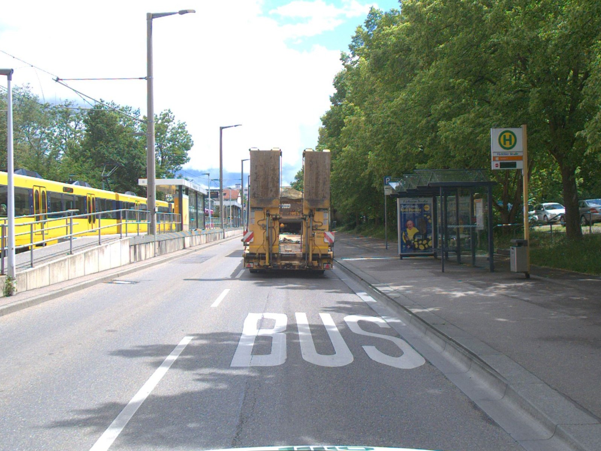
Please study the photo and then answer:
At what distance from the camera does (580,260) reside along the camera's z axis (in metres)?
16.4

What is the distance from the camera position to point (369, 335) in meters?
8.43

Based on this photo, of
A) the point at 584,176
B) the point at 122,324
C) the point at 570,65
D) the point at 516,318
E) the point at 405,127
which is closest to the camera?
the point at 516,318

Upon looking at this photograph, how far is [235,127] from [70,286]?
41.5 metres

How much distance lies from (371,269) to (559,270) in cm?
503

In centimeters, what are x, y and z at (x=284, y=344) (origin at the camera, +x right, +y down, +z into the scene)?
(-20, 144, 774)

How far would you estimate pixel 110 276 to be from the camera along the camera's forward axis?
16.0m

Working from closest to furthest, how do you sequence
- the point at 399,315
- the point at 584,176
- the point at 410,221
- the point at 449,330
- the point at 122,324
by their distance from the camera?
the point at 449,330
the point at 122,324
the point at 399,315
the point at 584,176
the point at 410,221

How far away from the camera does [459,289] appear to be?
12.2 metres

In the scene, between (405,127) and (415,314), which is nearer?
(415,314)

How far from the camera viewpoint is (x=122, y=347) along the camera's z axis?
754 centimetres

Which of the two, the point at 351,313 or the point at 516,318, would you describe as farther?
the point at 351,313

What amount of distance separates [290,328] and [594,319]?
4217 millimetres

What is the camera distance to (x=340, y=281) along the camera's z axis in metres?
16.6

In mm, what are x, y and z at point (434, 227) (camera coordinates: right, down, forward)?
(4960, 73, 22485)

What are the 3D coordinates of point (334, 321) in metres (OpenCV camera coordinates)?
(0.53, 1.45, 9.58)

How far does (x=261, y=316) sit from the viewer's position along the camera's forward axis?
33.5 ft

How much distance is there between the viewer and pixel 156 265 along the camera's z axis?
2156cm

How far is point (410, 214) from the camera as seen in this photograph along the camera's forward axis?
2243cm

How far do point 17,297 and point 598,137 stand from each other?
32.9ft

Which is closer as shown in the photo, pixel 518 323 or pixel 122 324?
pixel 518 323

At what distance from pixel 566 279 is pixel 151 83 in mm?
17611

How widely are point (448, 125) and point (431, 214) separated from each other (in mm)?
6547
